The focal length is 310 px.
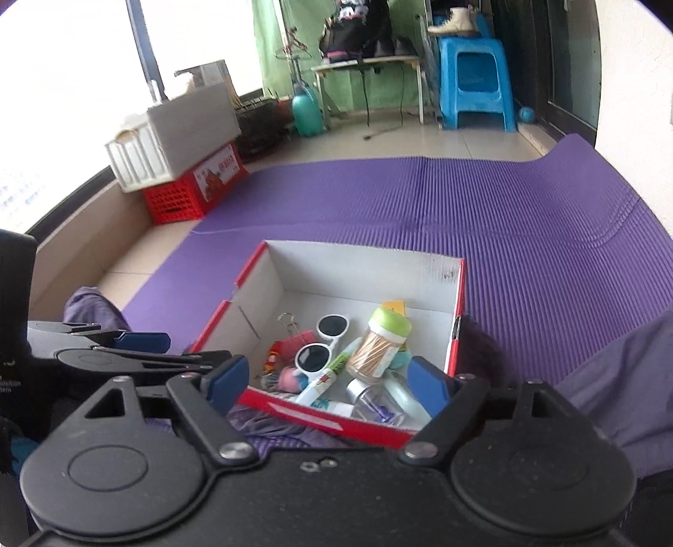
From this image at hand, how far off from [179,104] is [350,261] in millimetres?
756

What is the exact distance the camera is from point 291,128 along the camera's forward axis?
1406 mm

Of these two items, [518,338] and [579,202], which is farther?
[579,202]

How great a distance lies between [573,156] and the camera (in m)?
0.608

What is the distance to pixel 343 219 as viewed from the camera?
70.8 centimetres

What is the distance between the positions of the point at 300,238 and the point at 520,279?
45.4cm

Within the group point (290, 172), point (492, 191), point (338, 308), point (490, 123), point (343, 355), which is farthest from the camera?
point (490, 123)

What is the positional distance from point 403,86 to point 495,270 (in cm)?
133.0

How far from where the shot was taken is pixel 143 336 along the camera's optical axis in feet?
0.673

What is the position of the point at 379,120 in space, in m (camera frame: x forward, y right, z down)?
(1.366, 0.232, -0.811)

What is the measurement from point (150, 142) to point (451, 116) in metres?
1.171

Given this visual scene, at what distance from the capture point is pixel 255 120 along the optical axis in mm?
1164

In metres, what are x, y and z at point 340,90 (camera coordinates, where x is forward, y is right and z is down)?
(1.541, 0.053, -1.124)

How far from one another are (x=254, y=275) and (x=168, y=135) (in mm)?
609

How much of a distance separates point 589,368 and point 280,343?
389mm

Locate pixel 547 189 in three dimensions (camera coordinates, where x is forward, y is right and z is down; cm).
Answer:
(66.1, 57.3, -25.8)

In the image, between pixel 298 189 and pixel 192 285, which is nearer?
pixel 192 285

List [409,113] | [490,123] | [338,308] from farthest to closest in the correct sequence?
[409,113] > [490,123] > [338,308]

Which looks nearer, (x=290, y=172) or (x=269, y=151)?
(x=290, y=172)

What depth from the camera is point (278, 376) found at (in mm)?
390

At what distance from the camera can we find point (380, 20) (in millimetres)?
1011

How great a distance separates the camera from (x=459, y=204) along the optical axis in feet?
2.218

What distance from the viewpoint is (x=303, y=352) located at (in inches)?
15.55
